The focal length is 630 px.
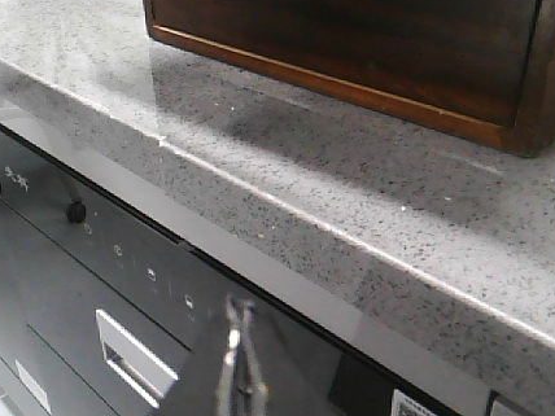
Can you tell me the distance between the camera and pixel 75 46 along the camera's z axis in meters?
0.55

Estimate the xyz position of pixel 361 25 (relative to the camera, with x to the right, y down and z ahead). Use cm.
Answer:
(5.2, -11.4, 39.5)

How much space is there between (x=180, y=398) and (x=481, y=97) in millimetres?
319

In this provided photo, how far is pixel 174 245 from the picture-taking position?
0.47 m

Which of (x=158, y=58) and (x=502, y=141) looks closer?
(x=502, y=141)

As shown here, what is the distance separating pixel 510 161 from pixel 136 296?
0.34 m

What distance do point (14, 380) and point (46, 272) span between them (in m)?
0.48

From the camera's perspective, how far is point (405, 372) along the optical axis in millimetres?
330

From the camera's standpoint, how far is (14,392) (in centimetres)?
113.8

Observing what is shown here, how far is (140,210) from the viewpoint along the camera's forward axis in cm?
49.5

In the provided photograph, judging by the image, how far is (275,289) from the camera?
0.38 metres

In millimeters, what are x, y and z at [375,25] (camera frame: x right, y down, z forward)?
(59, -111, 387)

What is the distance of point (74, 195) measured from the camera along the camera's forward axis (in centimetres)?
56.9

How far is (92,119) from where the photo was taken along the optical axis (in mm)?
449

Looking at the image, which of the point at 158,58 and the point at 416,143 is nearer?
the point at 416,143

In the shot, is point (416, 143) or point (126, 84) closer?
point (416, 143)

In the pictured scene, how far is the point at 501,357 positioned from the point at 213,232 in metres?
0.20

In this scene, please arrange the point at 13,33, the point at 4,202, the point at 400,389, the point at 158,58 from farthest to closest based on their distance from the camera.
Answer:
the point at 4,202, the point at 13,33, the point at 158,58, the point at 400,389

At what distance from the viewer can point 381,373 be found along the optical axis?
34.6 cm

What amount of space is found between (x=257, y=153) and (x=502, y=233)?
0.474 ft

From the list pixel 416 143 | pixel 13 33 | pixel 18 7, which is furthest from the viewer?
pixel 18 7

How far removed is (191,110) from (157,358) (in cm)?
25.3

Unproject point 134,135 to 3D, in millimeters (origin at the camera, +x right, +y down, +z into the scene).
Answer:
(-95, -48, 415)
